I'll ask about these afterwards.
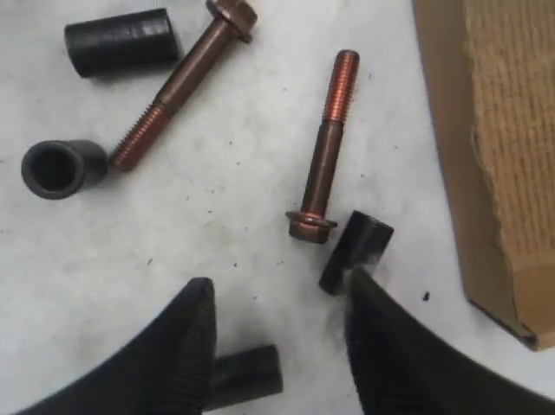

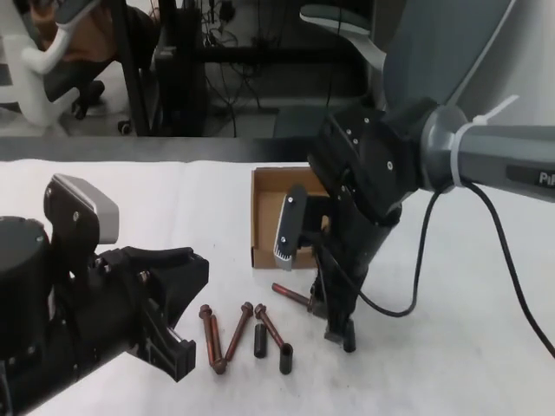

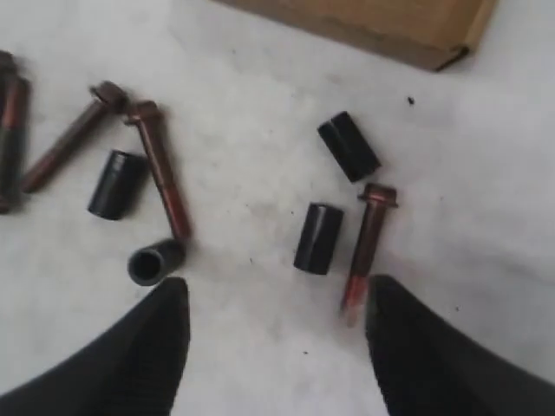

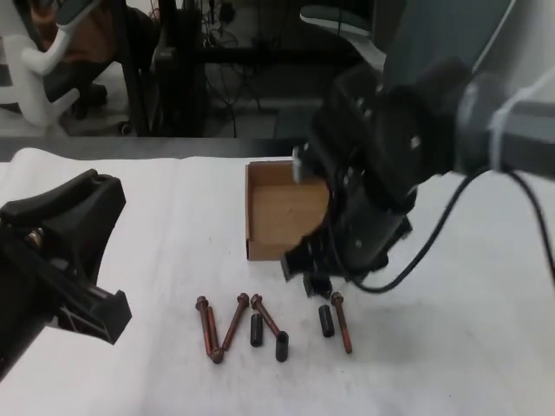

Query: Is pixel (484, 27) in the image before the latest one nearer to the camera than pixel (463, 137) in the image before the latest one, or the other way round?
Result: pixel (484, 27) in the image before the latest one
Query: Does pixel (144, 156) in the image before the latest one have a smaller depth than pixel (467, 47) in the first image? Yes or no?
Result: no
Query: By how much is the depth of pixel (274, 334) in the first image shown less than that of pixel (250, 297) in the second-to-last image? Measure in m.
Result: 0.041 m
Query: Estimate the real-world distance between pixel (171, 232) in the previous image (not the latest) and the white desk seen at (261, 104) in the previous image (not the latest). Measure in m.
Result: roughly 0.084 m
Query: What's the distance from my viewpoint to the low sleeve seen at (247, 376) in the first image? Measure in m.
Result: roughly 0.174 m
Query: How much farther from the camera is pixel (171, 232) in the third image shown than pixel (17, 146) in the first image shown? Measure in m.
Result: 0.070 m
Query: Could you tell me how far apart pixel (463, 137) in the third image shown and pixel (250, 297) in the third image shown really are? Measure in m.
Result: roughly 0.140 m
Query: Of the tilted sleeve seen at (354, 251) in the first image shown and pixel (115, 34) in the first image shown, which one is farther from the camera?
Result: the tilted sleeve seen at (354, 251) in the first image shown
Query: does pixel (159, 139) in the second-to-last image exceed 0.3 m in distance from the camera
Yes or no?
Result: no
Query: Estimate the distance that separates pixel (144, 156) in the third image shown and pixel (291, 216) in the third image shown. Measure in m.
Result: roughly 0.086 m
